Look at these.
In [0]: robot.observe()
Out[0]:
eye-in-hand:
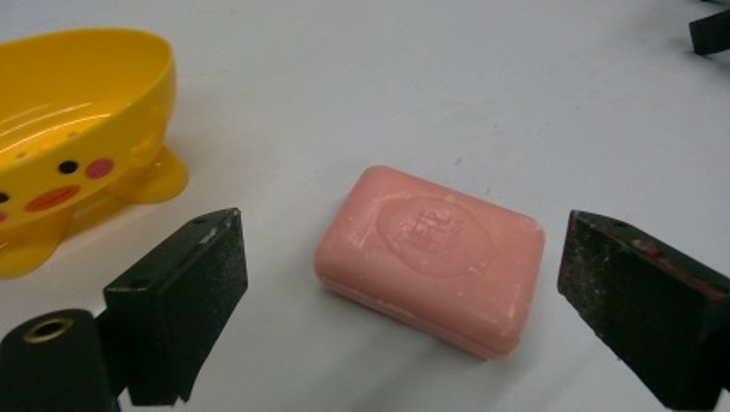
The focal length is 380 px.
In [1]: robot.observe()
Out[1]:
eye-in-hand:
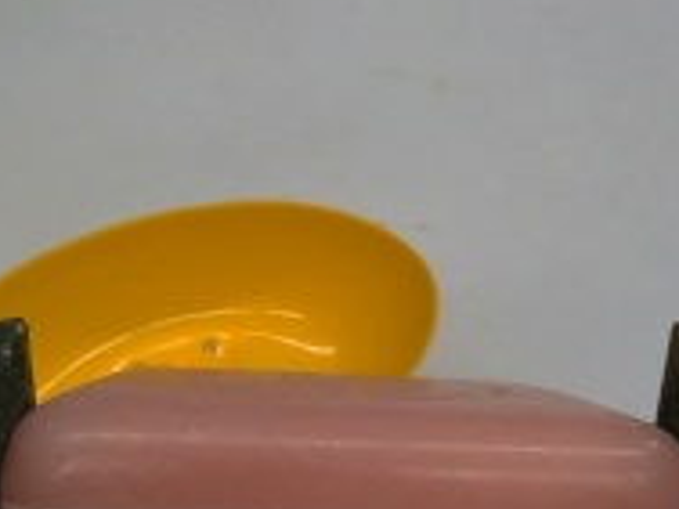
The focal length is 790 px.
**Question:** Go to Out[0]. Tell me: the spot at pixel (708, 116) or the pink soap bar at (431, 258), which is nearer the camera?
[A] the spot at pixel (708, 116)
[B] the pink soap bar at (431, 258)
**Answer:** B

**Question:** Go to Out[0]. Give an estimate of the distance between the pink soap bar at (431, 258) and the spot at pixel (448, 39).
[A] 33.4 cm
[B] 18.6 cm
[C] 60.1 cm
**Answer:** B

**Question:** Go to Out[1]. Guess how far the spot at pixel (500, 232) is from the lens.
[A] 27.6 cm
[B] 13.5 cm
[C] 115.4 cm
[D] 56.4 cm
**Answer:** A

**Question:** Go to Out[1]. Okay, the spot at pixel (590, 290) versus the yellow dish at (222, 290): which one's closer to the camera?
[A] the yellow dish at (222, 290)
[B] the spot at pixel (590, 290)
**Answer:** A

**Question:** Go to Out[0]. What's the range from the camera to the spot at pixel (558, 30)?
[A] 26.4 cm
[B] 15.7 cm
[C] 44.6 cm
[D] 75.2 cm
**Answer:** A

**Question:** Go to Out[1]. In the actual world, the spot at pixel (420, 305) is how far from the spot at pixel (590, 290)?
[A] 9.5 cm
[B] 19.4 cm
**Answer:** A

